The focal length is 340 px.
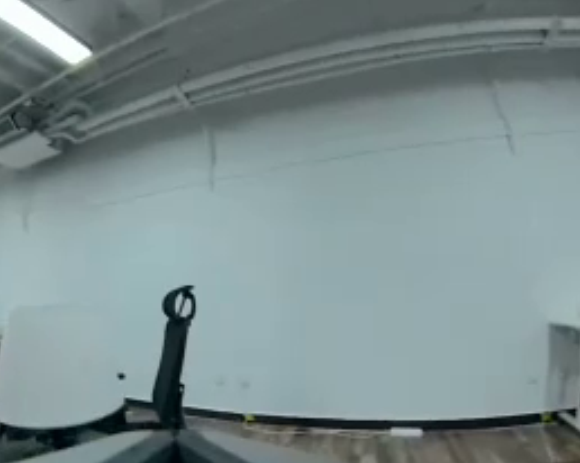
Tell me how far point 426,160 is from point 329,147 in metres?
0.760

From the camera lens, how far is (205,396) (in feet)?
8.707

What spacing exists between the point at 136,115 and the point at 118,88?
641mm

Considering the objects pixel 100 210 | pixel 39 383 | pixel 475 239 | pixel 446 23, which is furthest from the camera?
pixel 100 210

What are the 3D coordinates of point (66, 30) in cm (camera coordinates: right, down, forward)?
(-130.9, -134.7, 169.2)

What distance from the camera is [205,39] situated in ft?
9.162

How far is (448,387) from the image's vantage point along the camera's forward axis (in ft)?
7.882

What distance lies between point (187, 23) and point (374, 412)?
3.574 m

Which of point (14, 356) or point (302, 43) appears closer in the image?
point (14, 356)

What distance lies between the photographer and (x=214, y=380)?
105.11 inches

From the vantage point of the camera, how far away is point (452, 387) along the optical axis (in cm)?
239.8

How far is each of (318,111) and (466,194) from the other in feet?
4.407

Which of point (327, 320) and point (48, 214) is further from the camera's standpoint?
point (48, 214)

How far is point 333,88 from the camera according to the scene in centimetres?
296.3

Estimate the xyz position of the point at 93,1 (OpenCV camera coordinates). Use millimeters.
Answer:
(-1516, -2057, 2309)

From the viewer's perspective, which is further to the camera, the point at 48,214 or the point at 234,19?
the point at 48,214

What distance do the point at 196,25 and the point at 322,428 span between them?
3.520 meters

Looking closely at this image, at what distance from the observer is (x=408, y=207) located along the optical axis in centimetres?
267.6

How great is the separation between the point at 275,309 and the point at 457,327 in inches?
53.94

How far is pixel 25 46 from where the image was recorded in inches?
90.99

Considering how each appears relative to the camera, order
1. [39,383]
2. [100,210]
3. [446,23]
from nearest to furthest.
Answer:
[39,383]
[446,23]
[100,210]

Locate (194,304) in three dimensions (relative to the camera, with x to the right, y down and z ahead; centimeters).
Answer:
(-41.6, 32.8, 145.3)

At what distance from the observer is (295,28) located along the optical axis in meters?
2.860
